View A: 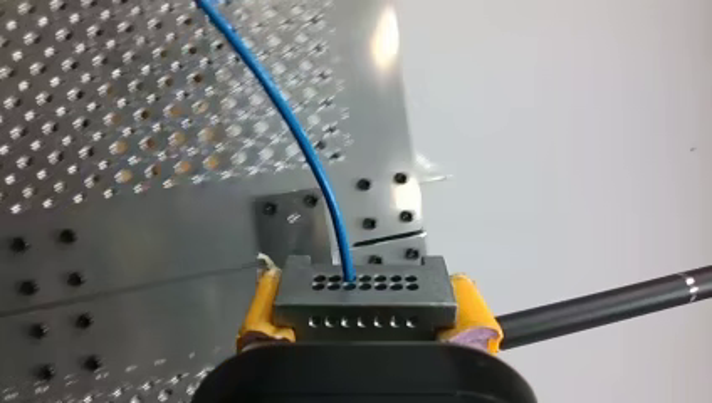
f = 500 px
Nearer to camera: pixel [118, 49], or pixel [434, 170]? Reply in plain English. Of pixel [118, 49] and pixel [434, 170], nearest the camera position is pixel [118, 49].
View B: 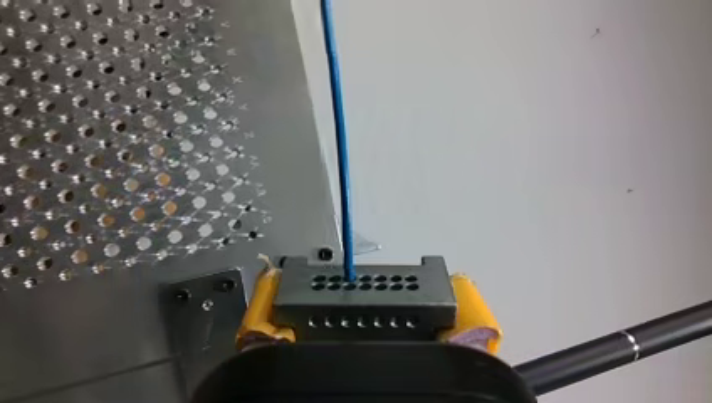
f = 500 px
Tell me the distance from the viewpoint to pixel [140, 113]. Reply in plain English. Looking through the camera, pixel [140, 113] is about 34.4 cm away.
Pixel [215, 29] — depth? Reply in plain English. From the viewpoint of this photo, pixel [215, 29] is 36.0 cm away.
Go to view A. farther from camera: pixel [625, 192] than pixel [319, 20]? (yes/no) Yes.
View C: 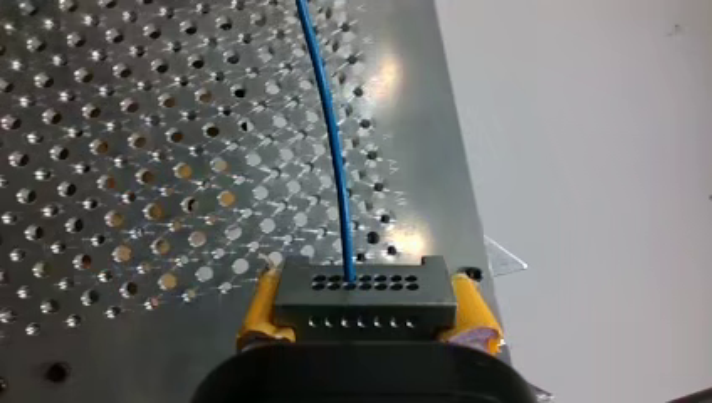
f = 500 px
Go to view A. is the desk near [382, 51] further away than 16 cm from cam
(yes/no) Yes.
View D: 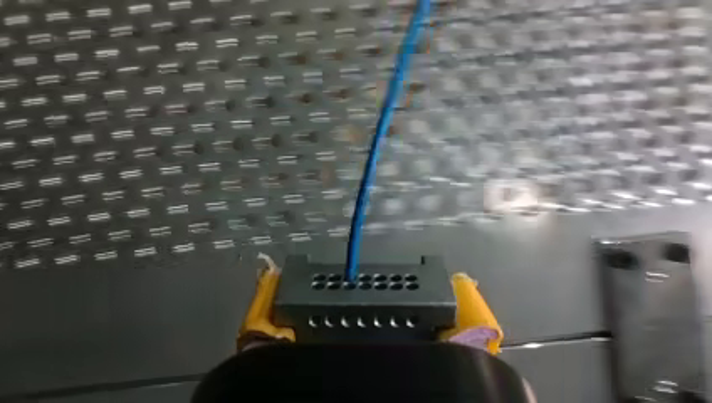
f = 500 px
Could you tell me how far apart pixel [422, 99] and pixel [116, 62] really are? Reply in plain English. Taking depth into account, pixel [422, 99] and pixel [116, 62] are 15.4 cm apart.
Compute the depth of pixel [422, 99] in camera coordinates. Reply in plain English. From where the picture was taken, pixel [422, 99] is about 26.2 cm away.
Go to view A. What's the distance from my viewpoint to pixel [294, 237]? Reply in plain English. The camera depth at pixel [294, 237] is 37.6 cm.
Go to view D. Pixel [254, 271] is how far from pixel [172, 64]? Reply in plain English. From pixel [172, 64] to pixel [254, 271] it is 11.2 cm.
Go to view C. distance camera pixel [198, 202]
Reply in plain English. The camera sees pixel [198, 202] at a depth of 28.8 cm.
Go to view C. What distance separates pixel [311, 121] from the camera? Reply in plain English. Pixel [311, 121] has a depth from the camera of 30.4 cm.
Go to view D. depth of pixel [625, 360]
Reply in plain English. Pixel [625, 360] has a depth from the camera of 27.2 cm.
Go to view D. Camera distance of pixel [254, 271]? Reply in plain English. The camera sees pixel [254, 271] at a depth of 26.3 cm.
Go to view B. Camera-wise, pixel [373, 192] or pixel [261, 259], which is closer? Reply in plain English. Looking at pixel [373, 192] and pixel [261, 259], what sits nearer the lens is pixel [261, 259].
